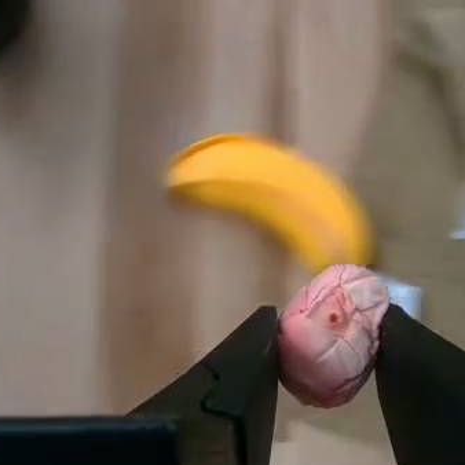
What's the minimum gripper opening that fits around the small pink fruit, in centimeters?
2.2
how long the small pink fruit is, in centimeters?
3.3
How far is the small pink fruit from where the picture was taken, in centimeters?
9.3
